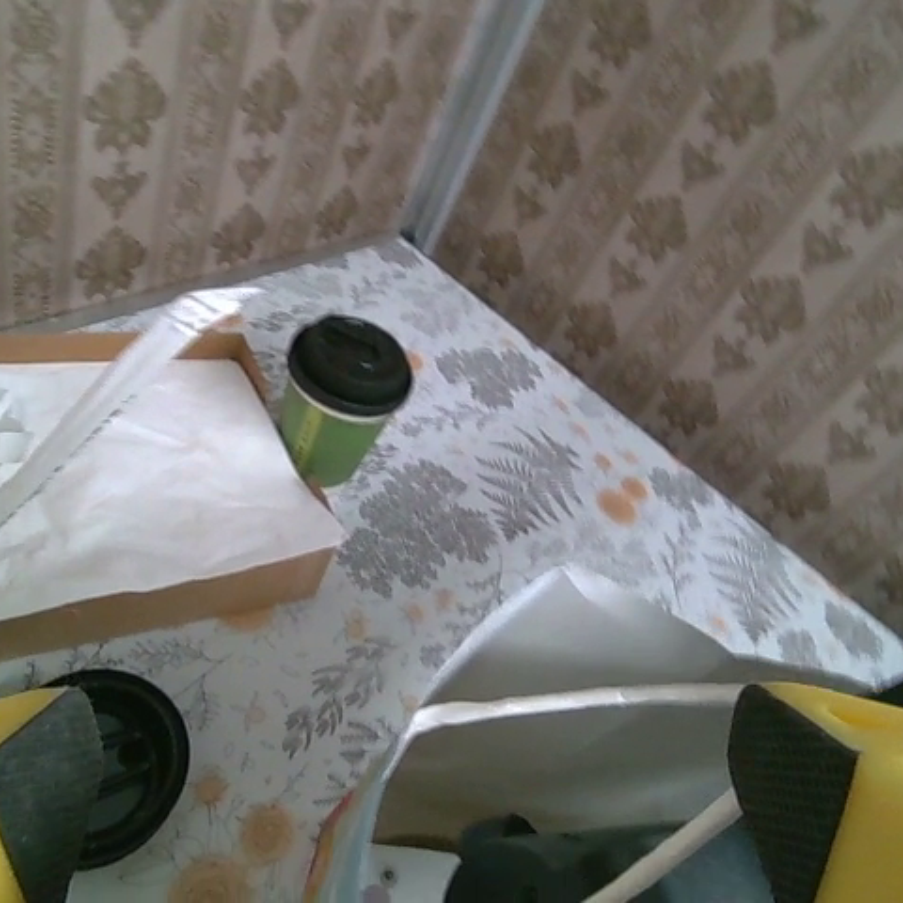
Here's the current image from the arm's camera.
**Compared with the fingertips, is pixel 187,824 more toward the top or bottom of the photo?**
bottom

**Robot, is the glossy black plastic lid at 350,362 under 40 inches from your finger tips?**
yep

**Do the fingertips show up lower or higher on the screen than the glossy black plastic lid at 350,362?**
lower

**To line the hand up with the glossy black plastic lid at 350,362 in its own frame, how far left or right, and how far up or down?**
left by 1.4 inches, then down by 3.4 inches

